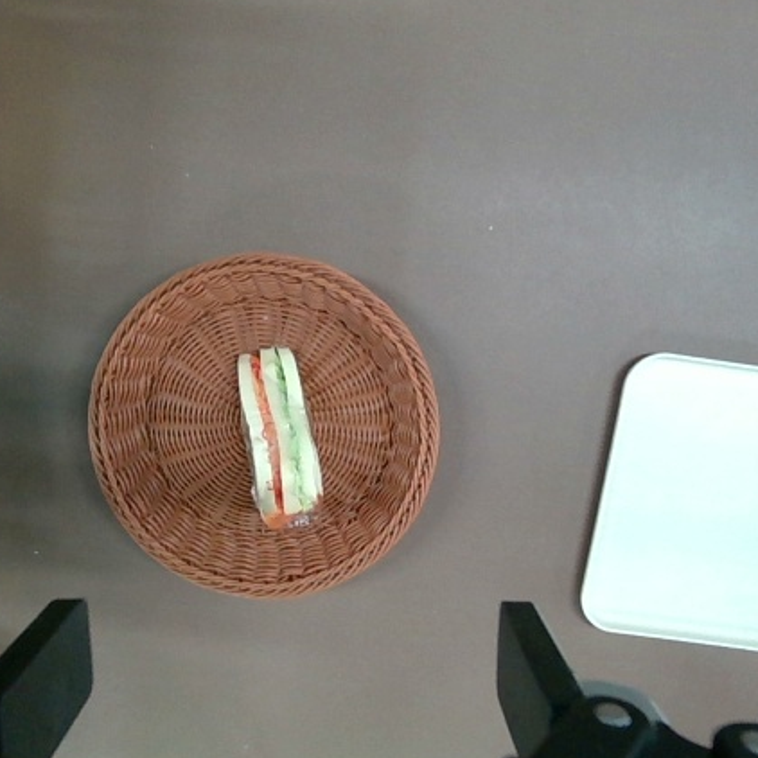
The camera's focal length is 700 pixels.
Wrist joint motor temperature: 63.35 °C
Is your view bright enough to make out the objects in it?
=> Yes, bright enough
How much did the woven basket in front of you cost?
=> I can't tell the basket's price from this image.
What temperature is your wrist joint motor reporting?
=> My wrist joint motor is reporting 63.35 °C.
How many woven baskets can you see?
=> One basket
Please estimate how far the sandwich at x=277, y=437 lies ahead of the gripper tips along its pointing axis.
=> 372 millimeters
